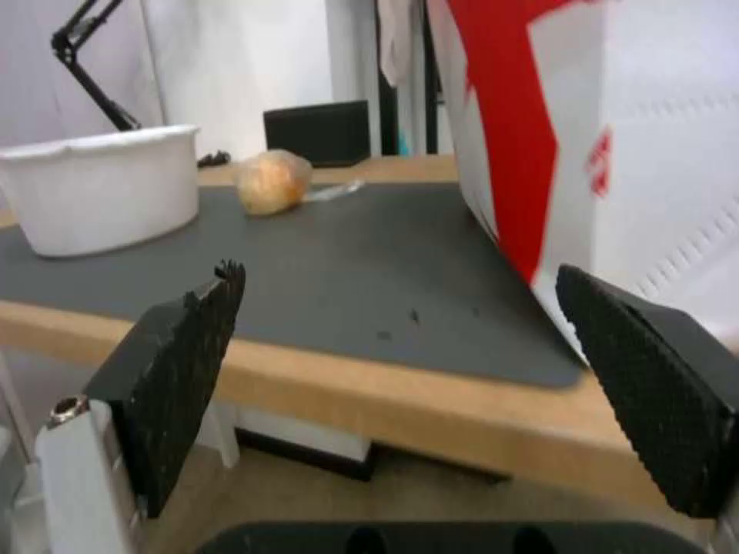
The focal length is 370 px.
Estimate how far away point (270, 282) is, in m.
0.35
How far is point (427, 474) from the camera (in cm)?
119.0
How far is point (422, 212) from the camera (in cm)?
47.4
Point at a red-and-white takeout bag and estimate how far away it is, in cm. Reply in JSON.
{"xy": [600, 147], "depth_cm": 17.4}
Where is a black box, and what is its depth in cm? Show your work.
Location: (318, 131)
Endpoints: (266, 142), (369, 131)
Size in pixels = sqrt((369 - 266)^2 + (142 - 131)^2) = 104 px
Physical size ≈ 22.7 cm
Depth = focal length * physical size / size in pixels = 370 * 22.7 / 104 = 80.8 cm
